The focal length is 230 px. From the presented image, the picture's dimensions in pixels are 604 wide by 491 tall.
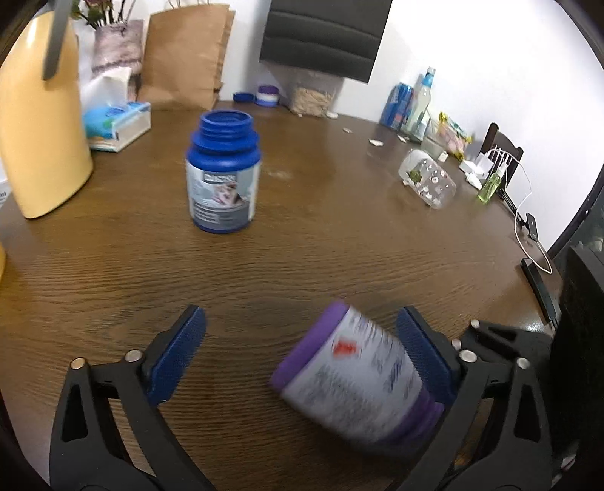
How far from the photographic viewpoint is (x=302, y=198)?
0.272m

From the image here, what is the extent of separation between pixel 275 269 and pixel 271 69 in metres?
0.556

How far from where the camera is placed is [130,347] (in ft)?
0.385

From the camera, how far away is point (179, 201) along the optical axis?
221mm

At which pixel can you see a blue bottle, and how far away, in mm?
[223, 178], 160 mm

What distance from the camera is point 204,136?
14.7cm

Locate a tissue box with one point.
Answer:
(113, 125)

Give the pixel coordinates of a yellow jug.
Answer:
(38, 125)

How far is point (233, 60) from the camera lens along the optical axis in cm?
43.6

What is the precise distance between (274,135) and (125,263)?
1.068 ft

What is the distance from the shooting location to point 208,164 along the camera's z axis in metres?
0.153

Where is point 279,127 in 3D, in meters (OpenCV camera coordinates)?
(-0.047, -0.229, 0.418)

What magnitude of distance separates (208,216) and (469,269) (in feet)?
1.073

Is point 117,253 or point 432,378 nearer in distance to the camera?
point 432,378

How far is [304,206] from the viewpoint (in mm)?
261

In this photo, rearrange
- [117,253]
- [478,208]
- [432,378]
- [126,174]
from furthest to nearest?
[478,208]
[126,174]
[117,253]
[432,378]

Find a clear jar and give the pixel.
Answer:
(429, 181)

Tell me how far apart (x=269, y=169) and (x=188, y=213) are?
13.0cm

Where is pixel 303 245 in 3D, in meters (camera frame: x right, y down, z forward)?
(0.000, 0.002, 0.221)

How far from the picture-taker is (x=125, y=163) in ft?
0.802

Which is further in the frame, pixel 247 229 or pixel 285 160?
pixel 285 160
